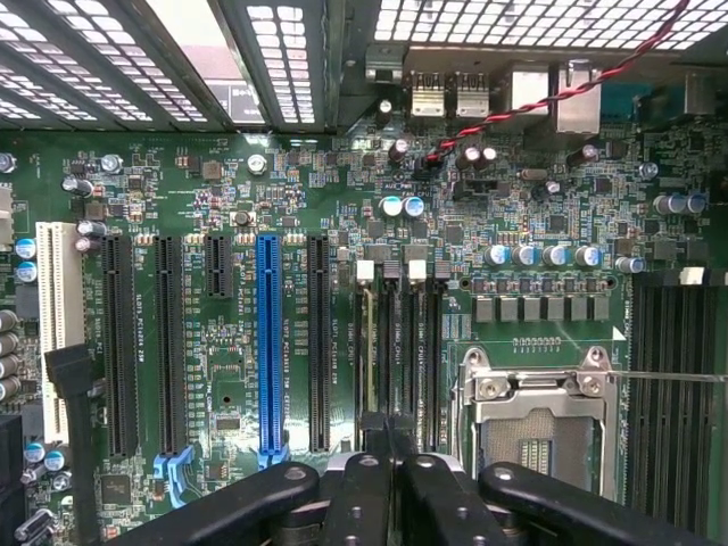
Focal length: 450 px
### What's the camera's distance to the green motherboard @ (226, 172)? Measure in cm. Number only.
18.5

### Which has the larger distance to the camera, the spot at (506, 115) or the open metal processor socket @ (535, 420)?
open metal processor socket @ (535, 420)

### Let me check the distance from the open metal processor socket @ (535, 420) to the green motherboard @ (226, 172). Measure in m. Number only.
0.170

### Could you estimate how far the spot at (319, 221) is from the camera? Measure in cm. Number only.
18.9

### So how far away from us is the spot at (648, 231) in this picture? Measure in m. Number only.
0.198

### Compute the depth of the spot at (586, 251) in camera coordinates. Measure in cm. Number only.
18.9

